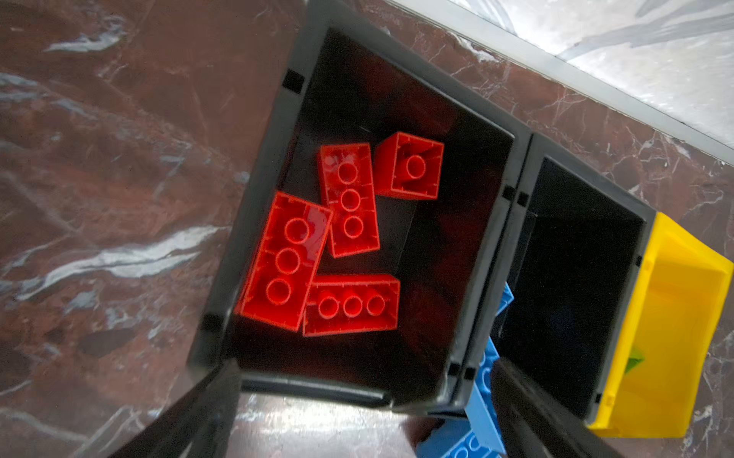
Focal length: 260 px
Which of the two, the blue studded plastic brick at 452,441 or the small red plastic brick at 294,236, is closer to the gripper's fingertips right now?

The small red plastic brick.

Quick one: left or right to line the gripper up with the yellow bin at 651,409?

Right.

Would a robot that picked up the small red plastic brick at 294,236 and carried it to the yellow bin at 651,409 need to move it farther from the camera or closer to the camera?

Farther.

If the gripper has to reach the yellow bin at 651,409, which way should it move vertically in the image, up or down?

Down.

